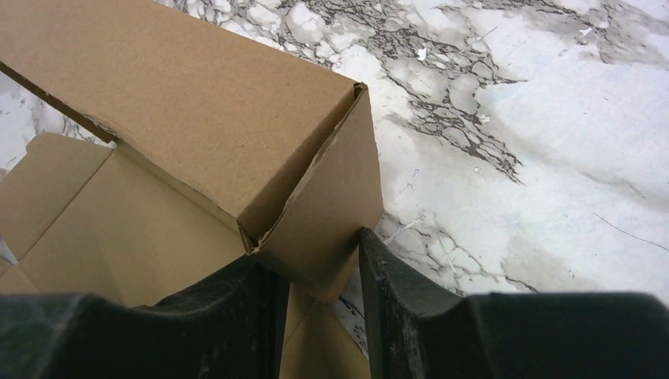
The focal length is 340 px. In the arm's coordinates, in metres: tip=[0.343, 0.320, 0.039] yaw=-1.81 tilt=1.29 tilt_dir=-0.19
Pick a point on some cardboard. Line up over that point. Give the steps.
Cardboard: pixel (226, 112)
Going straight down, the gripper lands at: (324, 235)
Gap right in the picture ≈ -0.009 m
Gap up in the picture ≈ 0.013 m
Picture right, in the arm's axes = (cos(yaw), sin(yaw)) = (cos(-1.81), sin(-1.81)) = (-0.237, -0.972)
Picture up, in the arm's axes = (-sin(yaw), cos(yaw)) = (0.972, -0.237)
Move = gap right · picture right + gap up · picture up = -0.009 · (-0.237, -0.972) + 0.013 · (0.972, -0.237) = (0.015, 0.006) m
Goal = tip + move = (0.343, 0.320) + (0.015, 0.006) = (0.358, 0.326) m
Length of the move = √(0.015² + 0.006²) = 0.016 m
Lined up before the move (within 0.02 m)? 0.016 < 0.02, so yes
